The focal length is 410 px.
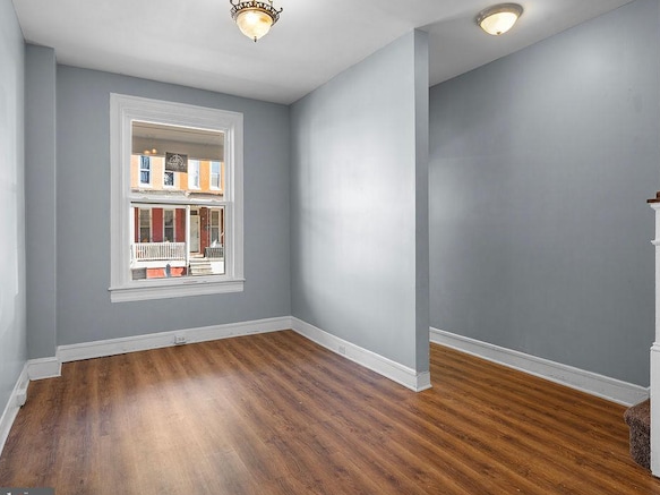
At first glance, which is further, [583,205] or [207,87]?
[207,87]

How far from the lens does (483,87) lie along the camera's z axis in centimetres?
397

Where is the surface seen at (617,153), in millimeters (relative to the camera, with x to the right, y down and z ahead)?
(2096, -685, 2983)

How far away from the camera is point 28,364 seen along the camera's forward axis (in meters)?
3.48

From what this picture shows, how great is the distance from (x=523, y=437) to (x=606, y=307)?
1.26 m

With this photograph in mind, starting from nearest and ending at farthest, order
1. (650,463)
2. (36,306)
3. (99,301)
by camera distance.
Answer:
(650,463) → (36,306) → (99,301)

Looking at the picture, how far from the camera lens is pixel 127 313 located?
4.30 metres

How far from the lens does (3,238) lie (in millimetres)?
2557

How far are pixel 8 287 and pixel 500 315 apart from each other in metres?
3.90

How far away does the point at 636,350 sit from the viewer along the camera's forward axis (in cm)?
290

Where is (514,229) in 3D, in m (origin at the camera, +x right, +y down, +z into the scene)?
(1.67, -0.16, 3.71)

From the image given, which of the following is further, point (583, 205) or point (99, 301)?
point (99, 301)

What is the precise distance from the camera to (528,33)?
10.9 ft

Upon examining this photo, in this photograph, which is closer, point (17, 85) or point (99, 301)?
point (17, 85)

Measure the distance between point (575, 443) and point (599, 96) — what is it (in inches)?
96.2

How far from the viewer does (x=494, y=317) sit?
390 cm

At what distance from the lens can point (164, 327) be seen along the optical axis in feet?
14.7

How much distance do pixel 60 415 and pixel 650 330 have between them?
4149mm

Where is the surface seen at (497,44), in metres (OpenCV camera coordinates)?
(1.45, -1.76, 3.54)

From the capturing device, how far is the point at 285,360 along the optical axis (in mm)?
4006

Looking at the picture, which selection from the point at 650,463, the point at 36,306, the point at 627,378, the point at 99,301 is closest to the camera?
the point at 650,463

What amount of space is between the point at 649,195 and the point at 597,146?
52cm

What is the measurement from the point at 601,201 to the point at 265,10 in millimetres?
2762
